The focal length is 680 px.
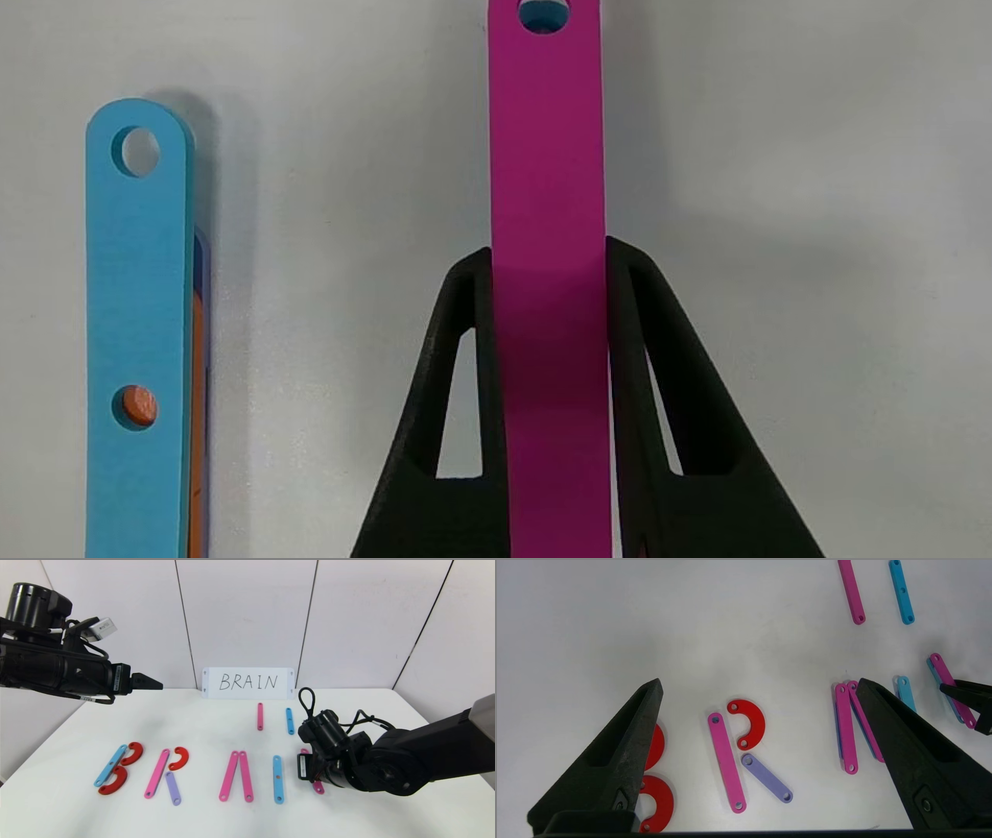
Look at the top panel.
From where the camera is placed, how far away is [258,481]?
0.144 m

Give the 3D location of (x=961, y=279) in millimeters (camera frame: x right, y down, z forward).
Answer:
(90, 0, 131)

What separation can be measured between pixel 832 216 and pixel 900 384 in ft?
0.119

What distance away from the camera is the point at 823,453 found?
135 mm

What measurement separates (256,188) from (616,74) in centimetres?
7.6

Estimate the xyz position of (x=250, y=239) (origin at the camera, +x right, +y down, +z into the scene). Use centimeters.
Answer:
(-5.1, -0.8, 14.0)

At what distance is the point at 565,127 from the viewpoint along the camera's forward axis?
11.9cm

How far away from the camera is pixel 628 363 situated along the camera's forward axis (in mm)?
102

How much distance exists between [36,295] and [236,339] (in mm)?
45

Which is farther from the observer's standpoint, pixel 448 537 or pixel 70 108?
pixel 70 108

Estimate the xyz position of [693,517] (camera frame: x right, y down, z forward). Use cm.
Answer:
(2.3, 2.8, 7.9)

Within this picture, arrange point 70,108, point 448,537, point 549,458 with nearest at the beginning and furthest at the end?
point 448,537 < point 549,458 < point 70,108

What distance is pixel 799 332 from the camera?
134mm

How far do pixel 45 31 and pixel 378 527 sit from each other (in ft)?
0.417

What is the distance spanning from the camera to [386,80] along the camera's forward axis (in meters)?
0.136

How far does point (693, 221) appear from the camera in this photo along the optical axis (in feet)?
0.439

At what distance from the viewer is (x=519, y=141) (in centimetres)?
12.0

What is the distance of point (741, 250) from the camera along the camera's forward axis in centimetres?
13.3

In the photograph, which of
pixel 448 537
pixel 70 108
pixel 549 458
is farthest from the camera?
pixel 70 108

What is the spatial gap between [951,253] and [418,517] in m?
0.114

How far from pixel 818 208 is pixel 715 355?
1.36 inches

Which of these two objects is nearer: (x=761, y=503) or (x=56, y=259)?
(x=761, y=503)
